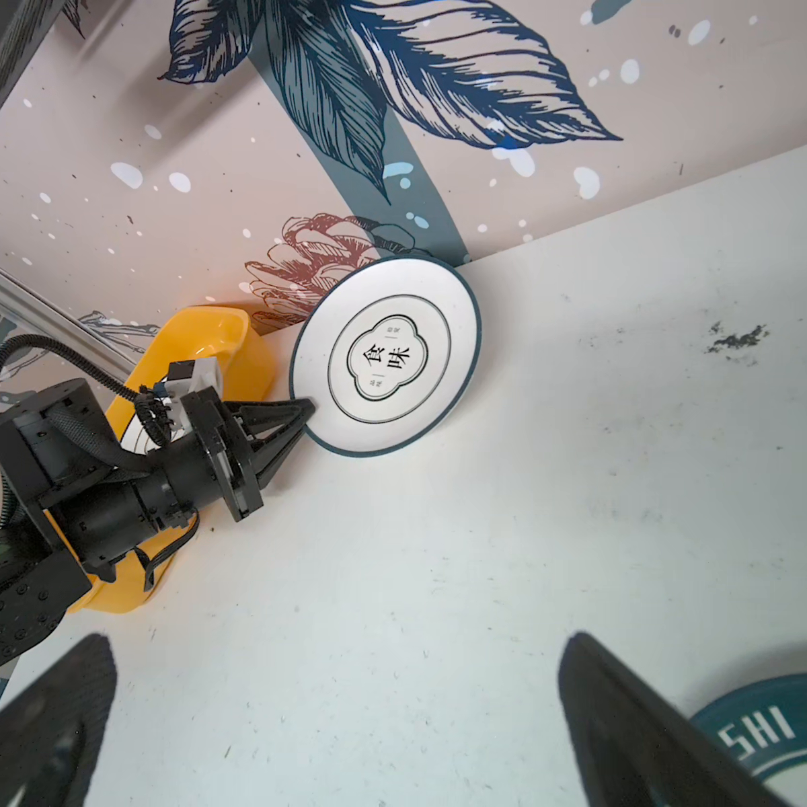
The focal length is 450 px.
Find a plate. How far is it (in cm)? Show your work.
Pixel: (391, 337)
Edge pixels: (308, 432), (461, 278)
Span in the image = sqrt((461 - 308)^2 + (432 - 278)^2) = 217 px
Physical span ≈ 18.7 cm
Distance from the camera = focal length * physical span / span in the image = 450 * 18.7 / 217 = 38.8 cm
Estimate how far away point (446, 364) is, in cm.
38.4
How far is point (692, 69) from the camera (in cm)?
30.4
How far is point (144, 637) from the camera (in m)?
0.464
